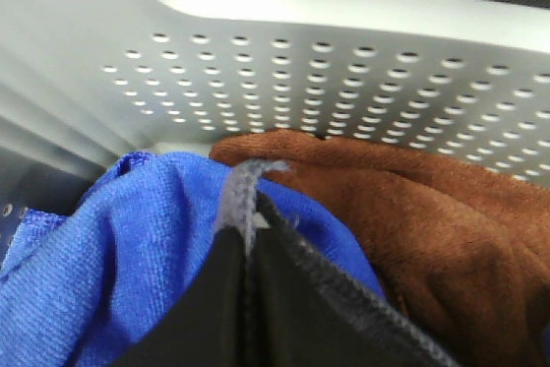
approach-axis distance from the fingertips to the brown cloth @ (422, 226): 5 cm
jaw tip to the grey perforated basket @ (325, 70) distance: 6 cm
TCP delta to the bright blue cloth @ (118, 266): 4 cm to the left / 1 cm down / 2 cm forward
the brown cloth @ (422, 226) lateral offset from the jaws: 7 cm to the right
